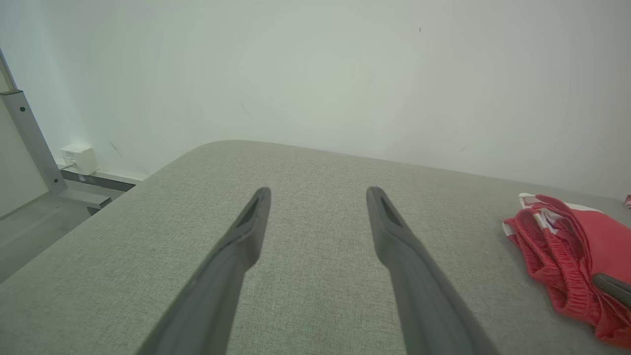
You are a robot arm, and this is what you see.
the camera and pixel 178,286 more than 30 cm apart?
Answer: No
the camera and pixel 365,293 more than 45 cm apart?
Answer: No
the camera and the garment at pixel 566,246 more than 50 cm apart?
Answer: No
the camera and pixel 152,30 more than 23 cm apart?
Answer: Yes
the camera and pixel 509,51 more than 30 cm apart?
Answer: Yes
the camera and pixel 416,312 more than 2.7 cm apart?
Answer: Yes
